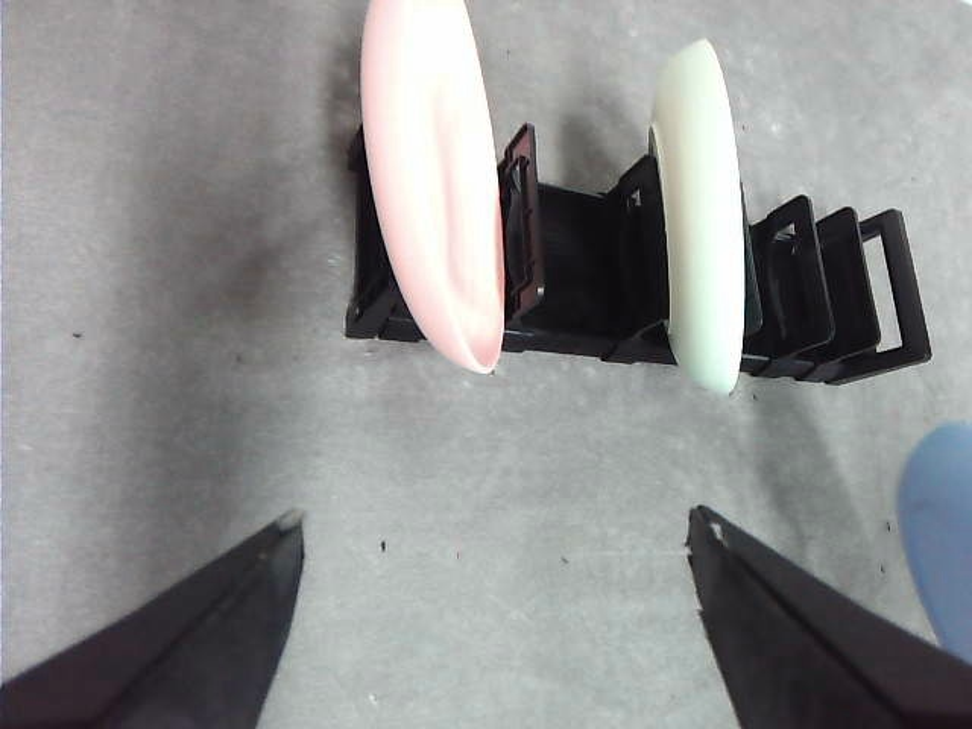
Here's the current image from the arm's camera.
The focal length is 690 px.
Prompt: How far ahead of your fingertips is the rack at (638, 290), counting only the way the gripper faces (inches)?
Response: Roughly 12.8 in

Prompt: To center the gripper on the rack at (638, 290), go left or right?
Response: Right

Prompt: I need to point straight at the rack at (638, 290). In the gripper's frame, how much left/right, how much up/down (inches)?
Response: Right: 3.5 in and down: 1.5 in

